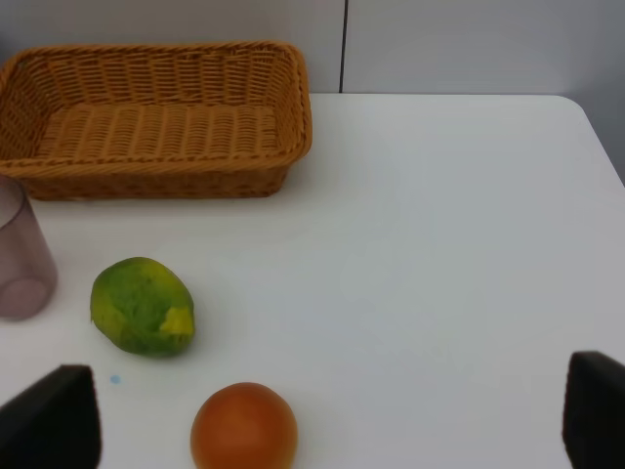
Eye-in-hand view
- How far away does the surface at (x=295, y=246) sit from the point where this was shot? Report lengths in m. Use a full sentence.
- The distance between the camera and the surface at (x=295, y=246) comes out to 0.506 meters.
- Need the farther of the surface at (x=598, y=202) and the surface at (x=59, y=408) from the camera. Use a full sentence.
- Between the surface at (x=598, y=202) and the surface at (x=59, y=408), the greater distance from the camera belongs to the surface at (x=598, y=202).
- what is distance between the surface at (x=577, y=36) and the surface at (x=59, y=408)
Report lengths in m. Use a full sentence.
- The vector from the surface at (x=577, y=36) to the surface at (x=59, y=408) has a length of 0.645 meters.
- Estimate depth: the surface at (x=577, y=36). Report lengths in m. Use a full sentence.
- From the viewpoint of this photo, the surface at (x=577, y=36) is 0.613 meters away.
- What's the z-distance of the surface at (x=452, y=293) from the camera? Report lengths in m. Use a full sentence.
- The distance between the lens and the surface at (x=452, y=293) is 0.472 meters.
- Estimate the true distance between the surface at (x=158, y=201) and the surface at (x=602, y=239). Report lengths in m. Reply in plain English.
- Straight-line distance, the surface at (x=158, y=201) to the surface at (x=602, y=239): 0.394 meters.
